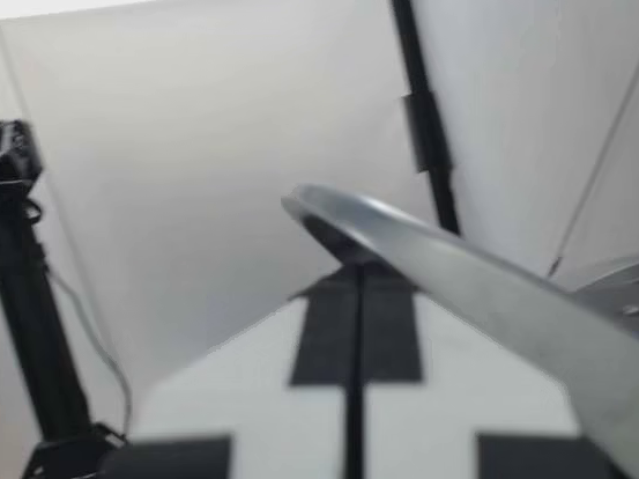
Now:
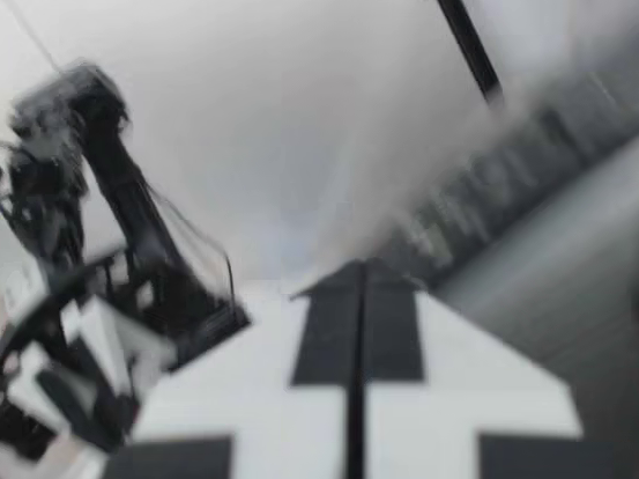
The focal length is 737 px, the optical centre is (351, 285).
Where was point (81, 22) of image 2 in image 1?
[70, 125]
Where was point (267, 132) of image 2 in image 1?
[224, 279]
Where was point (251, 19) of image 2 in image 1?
[240, 167]
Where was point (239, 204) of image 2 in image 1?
[175, 343]
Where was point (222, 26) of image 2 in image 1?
[210, 166]
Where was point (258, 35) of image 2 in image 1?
[242, 184]
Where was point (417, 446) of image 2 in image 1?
moved
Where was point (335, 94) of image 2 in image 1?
[303, 260]
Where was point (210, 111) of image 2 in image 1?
[173, 244]
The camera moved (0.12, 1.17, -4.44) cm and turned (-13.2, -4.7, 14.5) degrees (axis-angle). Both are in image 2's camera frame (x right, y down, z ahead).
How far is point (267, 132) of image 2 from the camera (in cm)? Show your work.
Match in image 1: (224, 279)
Lens distortion: small
Corrected for the turn = (224, 279) rotated by (13.2, 4.7, -14.5) degrees = (264, 134)
Shift in x = 264 - 267 = -3 px, too small to triangulate
Depth ≈ 89.0 cm
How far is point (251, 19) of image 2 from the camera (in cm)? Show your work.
Match in image 1: (240, 167)
Lens distortion: small
Corrected for the turn = (240, 167) rotated by (13.2, 4.7, -14.5) degrees = (247, 14)
Shift in y = 14 - 19 = -5 px, too small to triangulate
Depth ≈ 82.3 cm
